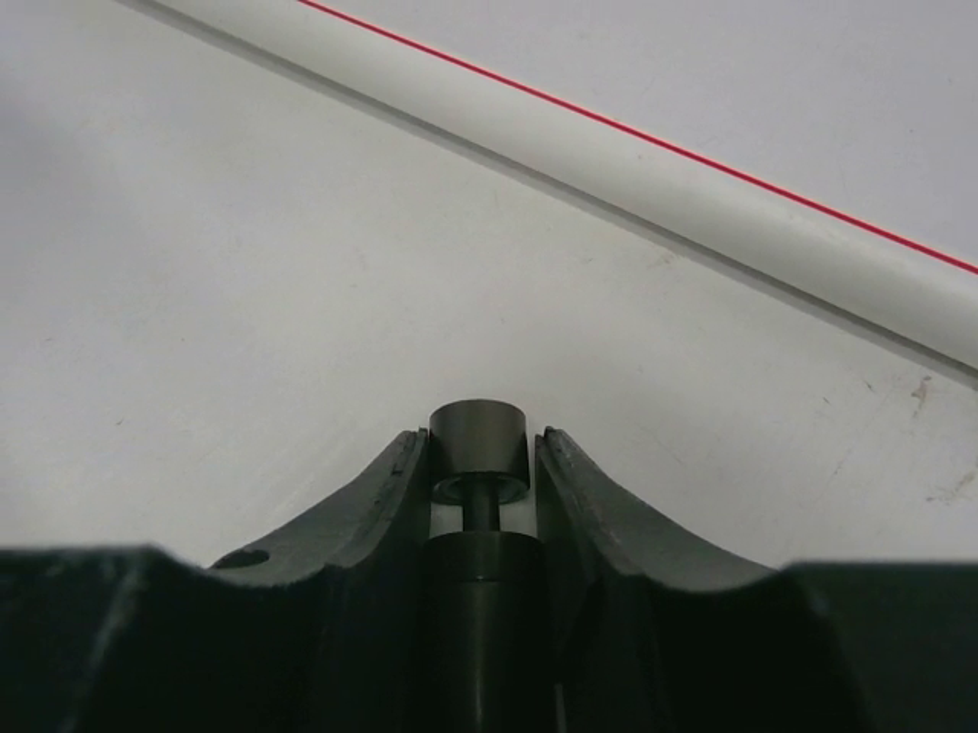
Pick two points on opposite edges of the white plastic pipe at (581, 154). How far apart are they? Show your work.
True size: about 2.2 cm
Edge pixels: (569, 183), (600, 115)
Apparent size = sqrt((600 - 569)^2 + (183 - 115)^2) = 75 px
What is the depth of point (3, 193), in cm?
20.3
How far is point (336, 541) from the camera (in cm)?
8.0
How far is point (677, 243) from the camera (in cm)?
18.4
